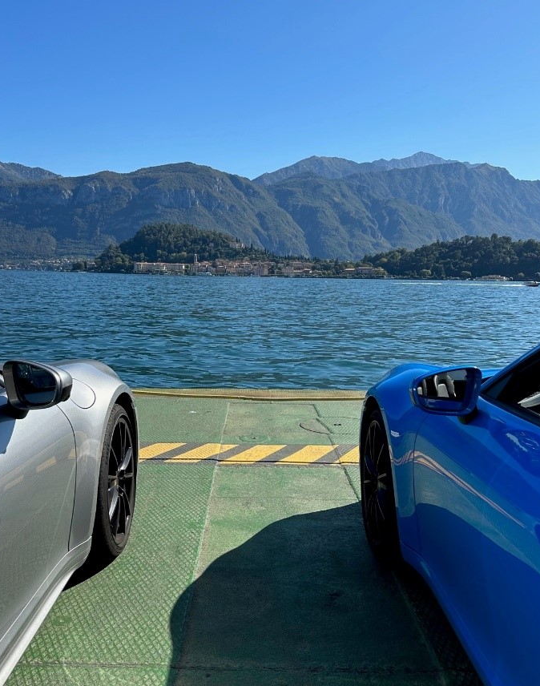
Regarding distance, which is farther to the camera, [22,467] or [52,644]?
[52,644]

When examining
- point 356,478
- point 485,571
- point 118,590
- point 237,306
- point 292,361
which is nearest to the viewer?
point 485,571

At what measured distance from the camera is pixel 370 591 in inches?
109

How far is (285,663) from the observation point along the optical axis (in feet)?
7.22

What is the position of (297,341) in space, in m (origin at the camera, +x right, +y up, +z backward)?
(0.94, 0.03, -21.40)

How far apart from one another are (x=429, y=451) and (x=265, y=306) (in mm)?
41225

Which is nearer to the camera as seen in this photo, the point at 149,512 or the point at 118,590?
the point at 118,590

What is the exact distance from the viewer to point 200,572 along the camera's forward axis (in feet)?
9.39

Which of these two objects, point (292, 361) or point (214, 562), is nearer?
point (214, 562)

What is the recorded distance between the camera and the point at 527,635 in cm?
141

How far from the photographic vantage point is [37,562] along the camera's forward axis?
1904mm

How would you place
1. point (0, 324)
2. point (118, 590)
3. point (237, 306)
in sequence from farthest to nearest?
1. point (237, 306)
2. point (0, 324)
3. point (118, 590)

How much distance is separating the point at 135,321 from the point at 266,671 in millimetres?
27040

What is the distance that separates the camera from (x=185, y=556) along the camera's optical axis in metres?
3.01

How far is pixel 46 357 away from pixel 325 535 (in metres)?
14.7

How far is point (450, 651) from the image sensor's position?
2303 millimetres

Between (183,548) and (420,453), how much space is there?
1.39m

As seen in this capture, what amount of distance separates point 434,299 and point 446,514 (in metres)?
61.8

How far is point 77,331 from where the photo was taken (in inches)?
928

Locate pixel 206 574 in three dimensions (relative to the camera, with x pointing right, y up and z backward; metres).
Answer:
(-0.30, -1.08, -2.85)

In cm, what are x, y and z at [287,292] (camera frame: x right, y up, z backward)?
(186, 543, -6852)

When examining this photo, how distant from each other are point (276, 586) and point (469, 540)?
4.02ft

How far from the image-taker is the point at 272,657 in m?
2.23
